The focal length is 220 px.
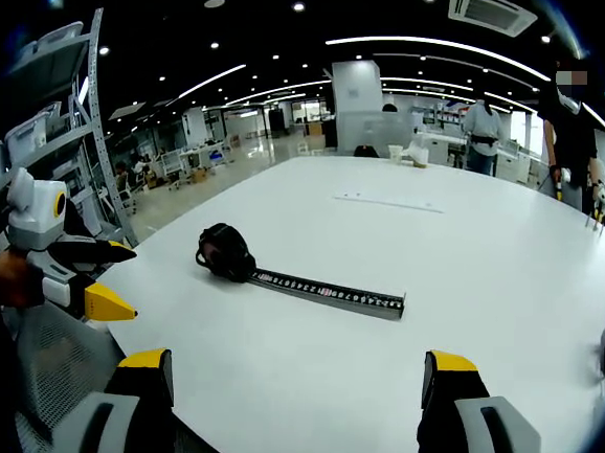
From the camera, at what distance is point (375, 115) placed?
1126 millimetres

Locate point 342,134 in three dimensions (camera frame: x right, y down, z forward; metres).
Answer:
(0.243, -0.563, 1.253)

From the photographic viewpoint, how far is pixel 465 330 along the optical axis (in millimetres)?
194

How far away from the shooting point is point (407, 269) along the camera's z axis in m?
0.310

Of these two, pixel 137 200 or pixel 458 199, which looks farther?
pixel 137 200

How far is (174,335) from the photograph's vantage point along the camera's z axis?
0.241 metres

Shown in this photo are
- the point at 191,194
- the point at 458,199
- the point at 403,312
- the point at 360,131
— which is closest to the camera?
the point at 403,312

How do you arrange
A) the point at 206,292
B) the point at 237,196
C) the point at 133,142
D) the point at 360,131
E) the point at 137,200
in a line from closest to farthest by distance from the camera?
the point at 206,292 < the point at 237,196 < the point at 360,131 < the point at 137,200 < the point at 133,142

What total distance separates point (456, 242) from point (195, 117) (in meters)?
6.263

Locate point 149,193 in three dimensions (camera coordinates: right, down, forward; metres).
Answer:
(-3.628, -0.878, 4.328)

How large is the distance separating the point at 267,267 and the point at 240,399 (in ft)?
0.715

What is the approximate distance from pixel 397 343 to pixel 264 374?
148 millimetres

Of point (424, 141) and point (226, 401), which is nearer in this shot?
point (226, 401)

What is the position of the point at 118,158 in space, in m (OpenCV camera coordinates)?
(-4.843, -1.953, 4.191)

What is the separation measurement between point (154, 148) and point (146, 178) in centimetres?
107.7

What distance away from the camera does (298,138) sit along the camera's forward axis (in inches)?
209.72

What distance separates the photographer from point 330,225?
0.459 meters

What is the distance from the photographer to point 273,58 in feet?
12.663

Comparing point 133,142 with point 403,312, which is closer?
point 403,312

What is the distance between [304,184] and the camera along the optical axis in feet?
2.410

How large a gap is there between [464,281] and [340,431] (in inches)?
10.59

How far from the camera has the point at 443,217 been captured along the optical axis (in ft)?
1.458

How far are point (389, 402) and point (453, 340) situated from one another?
0.108 metres
